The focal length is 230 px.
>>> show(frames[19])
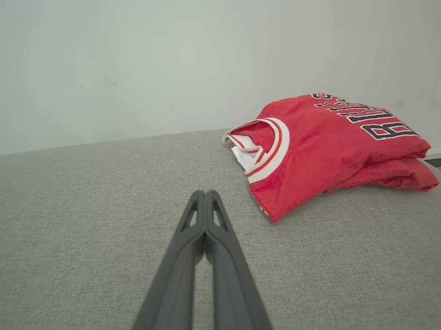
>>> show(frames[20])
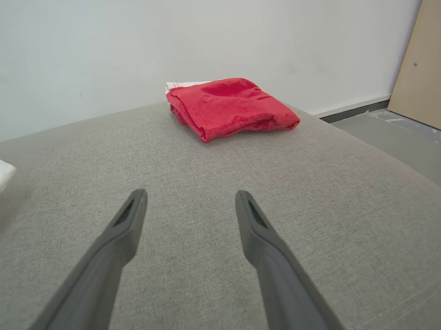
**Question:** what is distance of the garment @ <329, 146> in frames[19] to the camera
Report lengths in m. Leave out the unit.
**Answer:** 0.262

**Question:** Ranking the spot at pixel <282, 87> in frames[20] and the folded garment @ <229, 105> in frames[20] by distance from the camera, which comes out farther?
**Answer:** spot at pixel <282, 87> in frames[20]

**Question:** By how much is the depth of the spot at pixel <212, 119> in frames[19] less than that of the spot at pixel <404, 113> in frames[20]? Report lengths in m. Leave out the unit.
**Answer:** 0.422

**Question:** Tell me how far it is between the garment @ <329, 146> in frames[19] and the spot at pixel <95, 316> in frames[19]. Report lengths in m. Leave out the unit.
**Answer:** 0.274

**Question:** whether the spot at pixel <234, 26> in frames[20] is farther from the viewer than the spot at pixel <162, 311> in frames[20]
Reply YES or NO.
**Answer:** YES

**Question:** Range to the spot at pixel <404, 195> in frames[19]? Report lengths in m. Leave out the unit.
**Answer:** 0.257

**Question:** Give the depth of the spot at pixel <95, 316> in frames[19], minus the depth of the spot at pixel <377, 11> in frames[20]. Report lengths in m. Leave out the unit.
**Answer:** -0.719

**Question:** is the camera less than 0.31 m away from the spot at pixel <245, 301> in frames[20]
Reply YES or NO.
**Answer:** YES

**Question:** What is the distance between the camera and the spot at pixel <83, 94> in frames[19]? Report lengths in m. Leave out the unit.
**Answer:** 0.641

